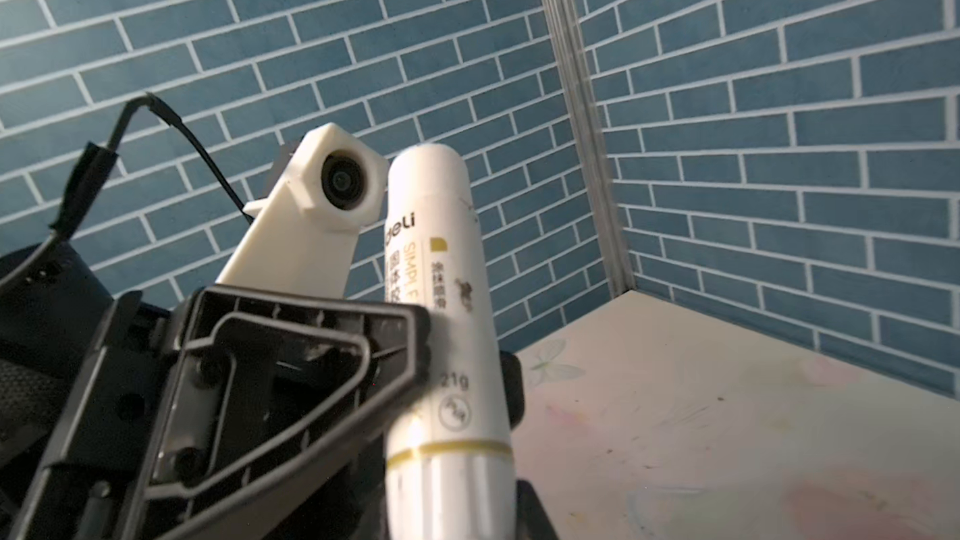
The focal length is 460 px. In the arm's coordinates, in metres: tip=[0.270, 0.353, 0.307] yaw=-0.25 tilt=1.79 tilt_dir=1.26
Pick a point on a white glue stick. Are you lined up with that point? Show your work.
White glue stick: pixel (451, 477)
Going straight down, the gripper lands at: (442, 507)
Offset right in the picture ≈ 0.007 m
Offset up in the picture ≈ -0.010 m (measured in the arm's xy plane; from this camera angle, the point appears above the landing spot)
Picture right, in the arm's axes = (cos(yaw), sin(yaw)) = (cos(-0.25), sin(-0.25)) = (0.969, -0.247)
Picture up, in the arm's axes = (-sin(yaw), cos(yaw)) = (0.247, 0.969)
Move = offset right × picture right + offset up × picture up = 0.007 × (0.969, -0.247) + (-0.010) × (0.247, 0.969) = (0.004, -0.011) m
Goal = tip + move = (0.270, 0.353) + (0.004, -0.011) = (0.274, 0.342) m
Length of the move = √(0.004² + (-0.011)²) = 0.012 m
Lined up (within 0.02 m)? 0.012 < 0.02, so yes
